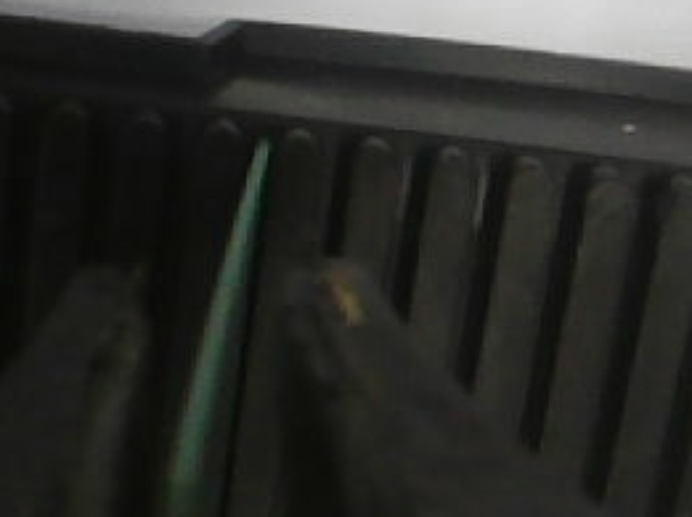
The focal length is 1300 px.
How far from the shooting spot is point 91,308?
0.370 feet

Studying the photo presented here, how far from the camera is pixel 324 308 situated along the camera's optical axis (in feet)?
0.37

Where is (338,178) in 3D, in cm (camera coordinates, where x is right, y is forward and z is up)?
(-0.1, 15.9, 1.0)

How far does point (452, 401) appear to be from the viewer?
0.317ft

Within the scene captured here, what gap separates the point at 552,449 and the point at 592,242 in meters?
0.03

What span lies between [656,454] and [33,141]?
3.41 inches

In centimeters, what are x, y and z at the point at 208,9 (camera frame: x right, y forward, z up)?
(-2.0, 18.6, 3.6)

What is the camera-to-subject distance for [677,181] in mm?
162

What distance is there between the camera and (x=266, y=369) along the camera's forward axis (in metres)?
0.17

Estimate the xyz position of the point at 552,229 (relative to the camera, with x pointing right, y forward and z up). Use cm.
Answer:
(2.5, 16.3, 0.4)

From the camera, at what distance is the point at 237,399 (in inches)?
6.70

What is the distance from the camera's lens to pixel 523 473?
8.6 centimetres

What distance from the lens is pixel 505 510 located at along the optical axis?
0.08 meters

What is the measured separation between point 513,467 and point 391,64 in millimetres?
110

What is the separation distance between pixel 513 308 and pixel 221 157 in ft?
0.13

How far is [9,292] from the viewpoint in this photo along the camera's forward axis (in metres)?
0.16
